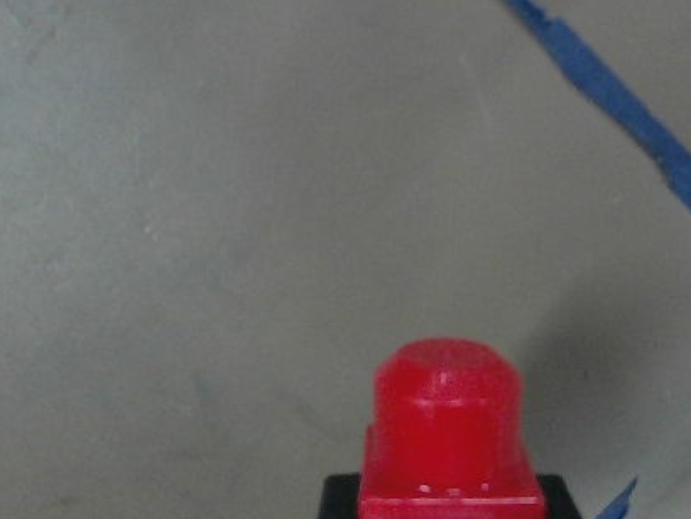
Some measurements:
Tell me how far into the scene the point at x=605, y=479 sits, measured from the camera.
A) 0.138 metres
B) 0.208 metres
B)
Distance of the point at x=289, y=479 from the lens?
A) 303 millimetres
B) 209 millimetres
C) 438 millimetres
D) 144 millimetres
B)
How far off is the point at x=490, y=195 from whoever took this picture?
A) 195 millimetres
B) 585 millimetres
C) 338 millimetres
A)
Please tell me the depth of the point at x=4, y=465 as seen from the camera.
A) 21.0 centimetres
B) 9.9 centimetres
A)
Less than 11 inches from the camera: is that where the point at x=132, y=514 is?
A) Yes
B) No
A)
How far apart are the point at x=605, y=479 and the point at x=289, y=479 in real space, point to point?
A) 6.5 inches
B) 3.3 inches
B)
